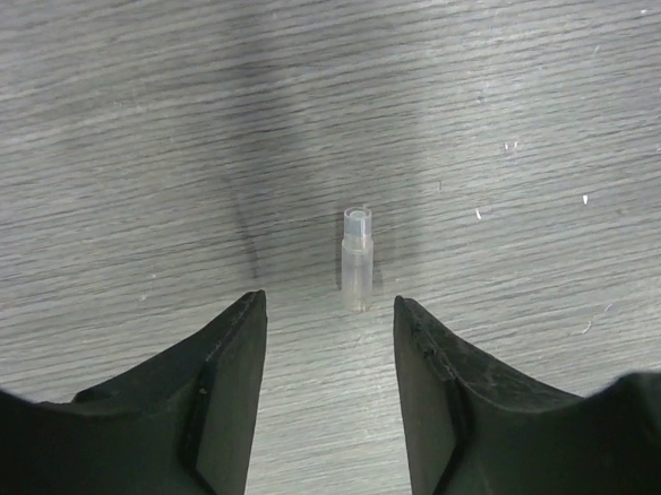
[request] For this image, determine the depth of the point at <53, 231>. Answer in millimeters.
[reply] 139 millimeters or so.
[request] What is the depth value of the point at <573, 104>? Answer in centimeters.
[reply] About 13.5 centimeters from the camera.
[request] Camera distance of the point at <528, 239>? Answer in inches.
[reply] The point at <528, 239> sits about 6.2 inches away.
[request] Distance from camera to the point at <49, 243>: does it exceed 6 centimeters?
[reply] yes
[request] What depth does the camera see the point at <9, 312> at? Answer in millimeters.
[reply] 152 millimeters or so.
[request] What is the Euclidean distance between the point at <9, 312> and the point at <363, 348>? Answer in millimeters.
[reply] That's roughly 115 millimeters.
